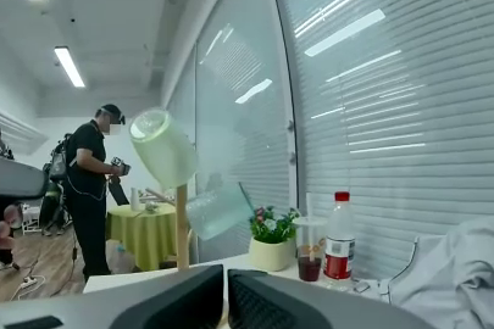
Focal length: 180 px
How wide does the hand have to open to take the pale blue cup @ (x=221, y=212)? A rough figure will do.
=> around 7cm
The pale blue cup @ (x=221, y=212) length? A rough figure will do.
=> around 10cm
What distance separates the pale blue cup @ (x=221, y=212) from the camera? A rough figure will do.
=> around 29cm
How far does the camera sit from the pale green cup @ (x=164, y=149)? A rough figure will do.
=> around 21cm
